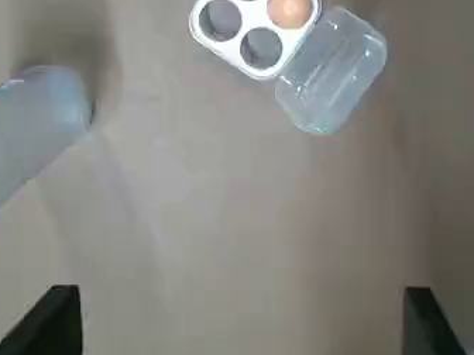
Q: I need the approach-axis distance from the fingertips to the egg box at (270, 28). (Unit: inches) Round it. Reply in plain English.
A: Along the gripper's pointing direction, the egg box at (270, 28) lies ahead of the fingertips by 14 inches.
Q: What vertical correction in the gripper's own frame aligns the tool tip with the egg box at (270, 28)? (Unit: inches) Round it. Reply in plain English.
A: The up/down offset of the egg box at (270, 28) from the tool axis, in the gripper frame, is 3 inches up.
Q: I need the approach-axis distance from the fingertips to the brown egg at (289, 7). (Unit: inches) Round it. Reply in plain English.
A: Along the gripper's pointing direction, the brown egg at (289, 7) lies ahead of the fingertips by 14 inches.
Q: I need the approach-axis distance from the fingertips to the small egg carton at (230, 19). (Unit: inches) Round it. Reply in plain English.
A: Along the gripper's pointing direction, the small egg carton at (230, 19) lies ahead of the fingertips by 15 inches.
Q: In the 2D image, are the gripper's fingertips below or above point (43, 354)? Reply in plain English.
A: The gripper's fingertips appear above point (43, 354) in the 2D image.
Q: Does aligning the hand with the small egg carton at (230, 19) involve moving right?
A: No.
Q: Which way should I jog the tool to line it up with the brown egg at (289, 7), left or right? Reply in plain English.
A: The side of the gripper that the brown egg at (289, 7) is on is the right.
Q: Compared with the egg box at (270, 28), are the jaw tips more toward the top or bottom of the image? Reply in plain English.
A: The jaw tips are closer to the bottom edge than the egg box at (270, 28).
